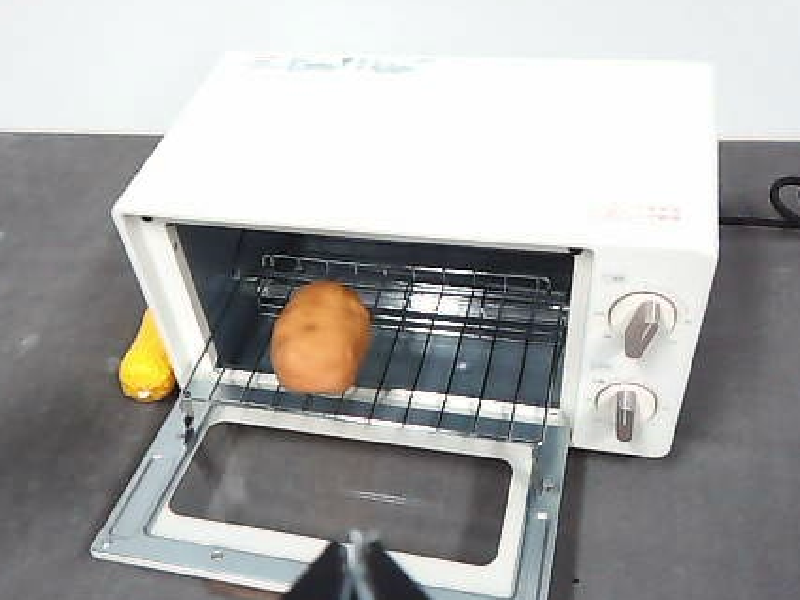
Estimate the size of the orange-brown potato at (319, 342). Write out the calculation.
True size ~ 7.5 cm
Opposite edges: (319, 282), (319, 393)
Apparent size = 393 - 282 = 111 px
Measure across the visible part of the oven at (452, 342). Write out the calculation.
True size ~ 35.3 cm
Opposite edges: (160, 324), (691, 357)
Apparent size = sqrt((691 - 160)**2 + (357 - 324)**2) = 532 px
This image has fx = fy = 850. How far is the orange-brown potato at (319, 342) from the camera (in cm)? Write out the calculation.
Distance = focal length * true size / apparent size = 850 * 7.5 / 111 = 57.4 cm
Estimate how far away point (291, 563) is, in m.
0.555
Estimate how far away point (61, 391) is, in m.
0.710
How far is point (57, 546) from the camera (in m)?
0.606
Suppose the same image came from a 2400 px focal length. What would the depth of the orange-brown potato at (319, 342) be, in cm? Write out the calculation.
Distance = focal length * true size / apparent size = 2400 * 7.5 / 111 = 162.2 cm
